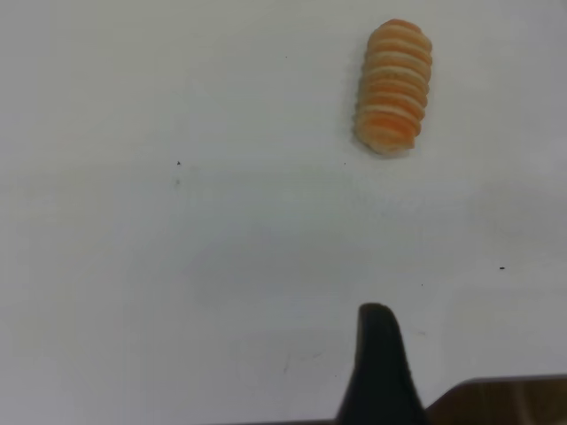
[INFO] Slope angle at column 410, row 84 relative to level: 19 deg
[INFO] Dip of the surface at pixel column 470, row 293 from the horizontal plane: 0 deg
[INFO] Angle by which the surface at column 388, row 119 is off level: 14 deg
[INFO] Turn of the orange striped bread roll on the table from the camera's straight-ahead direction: 14 deg
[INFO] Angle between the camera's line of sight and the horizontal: 63 deg
